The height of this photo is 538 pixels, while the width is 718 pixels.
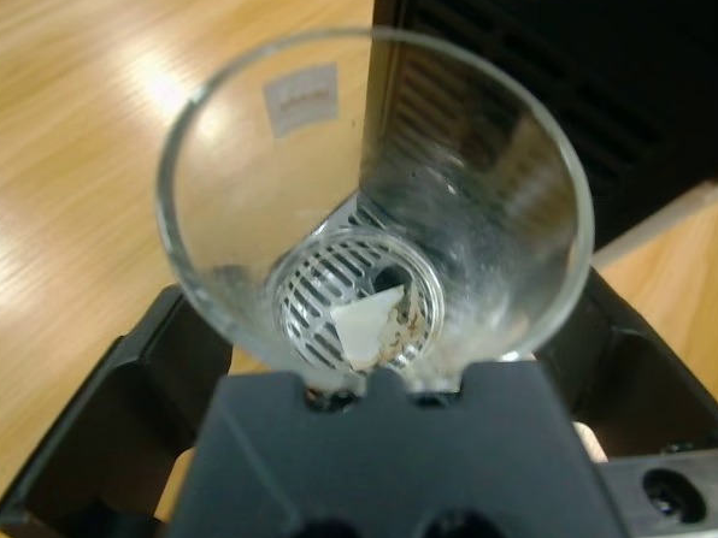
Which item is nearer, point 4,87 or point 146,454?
point 146,454

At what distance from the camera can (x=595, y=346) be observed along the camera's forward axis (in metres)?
0.07

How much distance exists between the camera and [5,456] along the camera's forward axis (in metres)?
0.13

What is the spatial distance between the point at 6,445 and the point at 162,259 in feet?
0.29

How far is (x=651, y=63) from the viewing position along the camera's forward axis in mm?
58

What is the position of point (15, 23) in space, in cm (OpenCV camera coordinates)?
(-20.8, -14.9, 22.2)

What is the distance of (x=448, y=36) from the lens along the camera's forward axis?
0.08 meters

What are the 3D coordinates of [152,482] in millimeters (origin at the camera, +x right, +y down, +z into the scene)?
(-45, 46, 76)

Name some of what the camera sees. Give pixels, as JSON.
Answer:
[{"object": "clear glass cup", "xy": [375, 189]}]

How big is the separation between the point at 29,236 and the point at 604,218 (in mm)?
222

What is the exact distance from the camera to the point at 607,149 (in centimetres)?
7.4

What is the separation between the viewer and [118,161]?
0.609ft

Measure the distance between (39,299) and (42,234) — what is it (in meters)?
0.03

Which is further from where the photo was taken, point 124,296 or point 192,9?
point 192,9

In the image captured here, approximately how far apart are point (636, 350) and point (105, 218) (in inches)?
8.09

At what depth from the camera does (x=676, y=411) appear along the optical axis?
0.06 m

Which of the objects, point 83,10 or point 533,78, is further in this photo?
point 83,10

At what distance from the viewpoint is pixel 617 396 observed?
0.07m
